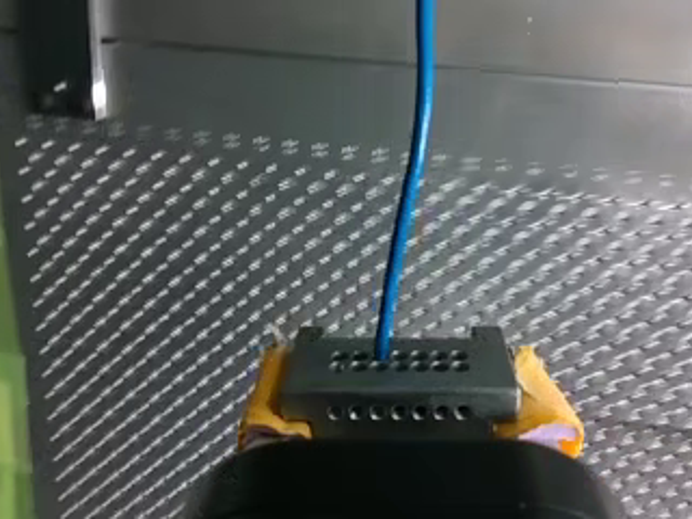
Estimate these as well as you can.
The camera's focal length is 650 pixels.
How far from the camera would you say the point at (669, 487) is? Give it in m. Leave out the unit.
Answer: 0.464
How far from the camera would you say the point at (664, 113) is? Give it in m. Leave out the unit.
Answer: 0.381
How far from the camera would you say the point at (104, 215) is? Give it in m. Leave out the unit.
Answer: 0.478
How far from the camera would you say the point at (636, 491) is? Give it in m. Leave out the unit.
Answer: 0.471
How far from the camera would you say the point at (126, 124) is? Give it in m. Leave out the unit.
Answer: 0.452
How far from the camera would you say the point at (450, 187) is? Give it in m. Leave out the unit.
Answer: 0.422
